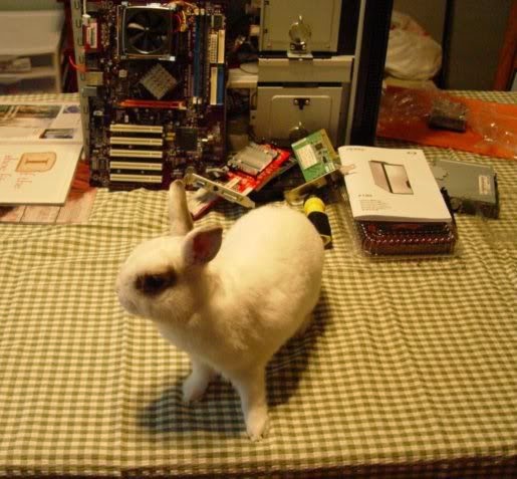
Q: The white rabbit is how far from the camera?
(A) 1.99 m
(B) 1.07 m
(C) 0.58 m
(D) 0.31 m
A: (B)
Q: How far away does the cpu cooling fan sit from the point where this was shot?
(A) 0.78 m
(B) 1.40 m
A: (B)
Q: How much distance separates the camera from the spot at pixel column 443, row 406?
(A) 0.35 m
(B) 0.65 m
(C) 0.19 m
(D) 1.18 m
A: (D)
